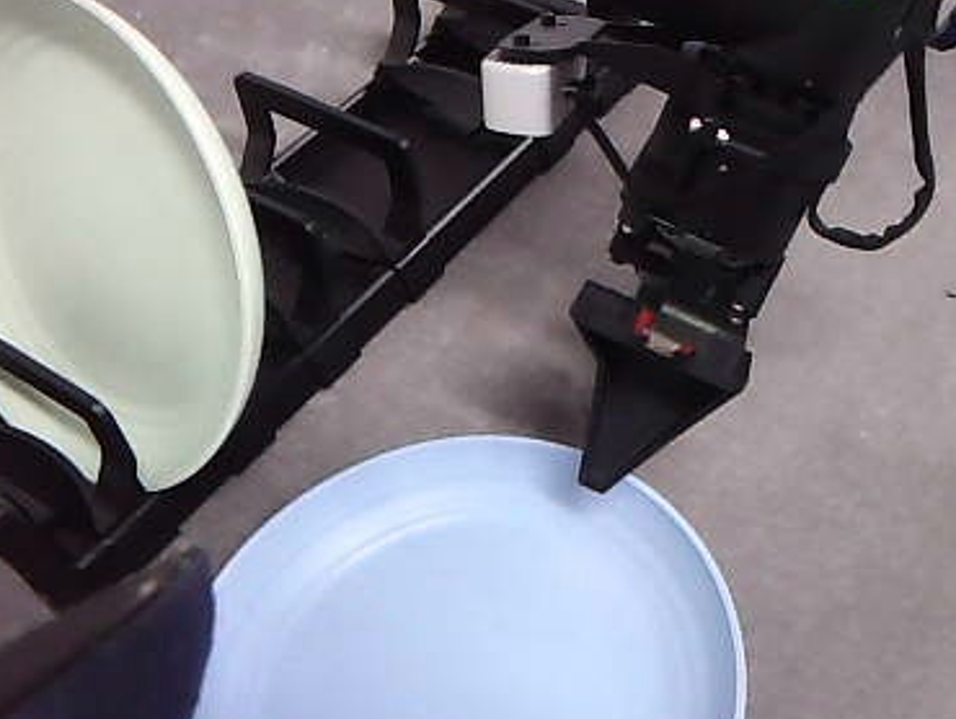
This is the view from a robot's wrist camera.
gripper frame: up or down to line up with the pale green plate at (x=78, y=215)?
down
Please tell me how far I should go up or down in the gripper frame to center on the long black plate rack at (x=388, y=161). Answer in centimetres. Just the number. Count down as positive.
3.6
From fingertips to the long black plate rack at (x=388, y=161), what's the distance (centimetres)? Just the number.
41.9
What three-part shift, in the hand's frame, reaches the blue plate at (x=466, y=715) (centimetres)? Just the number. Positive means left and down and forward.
(5.2, 20.2, 23.5)
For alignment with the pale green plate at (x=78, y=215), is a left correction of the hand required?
yes
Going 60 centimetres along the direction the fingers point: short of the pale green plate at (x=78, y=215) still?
no
